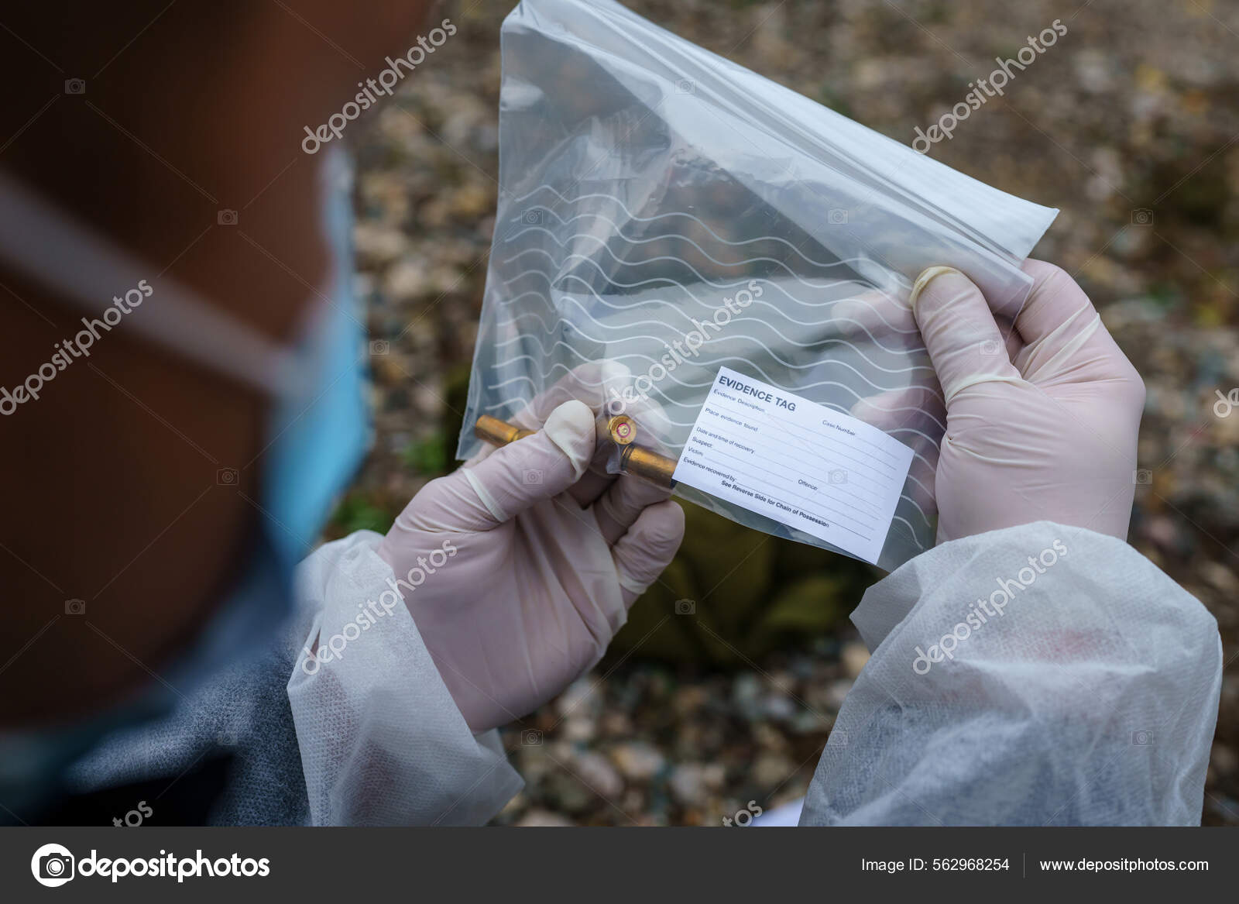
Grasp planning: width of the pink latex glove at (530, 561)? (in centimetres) ~11.3 cm.
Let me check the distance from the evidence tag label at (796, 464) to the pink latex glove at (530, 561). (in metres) ~0.148 m.
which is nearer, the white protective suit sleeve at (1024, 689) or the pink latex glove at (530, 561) The white protective suit sleeve.
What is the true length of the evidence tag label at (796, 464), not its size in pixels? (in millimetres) ~88 mm.
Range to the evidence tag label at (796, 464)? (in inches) ~15.9 in.
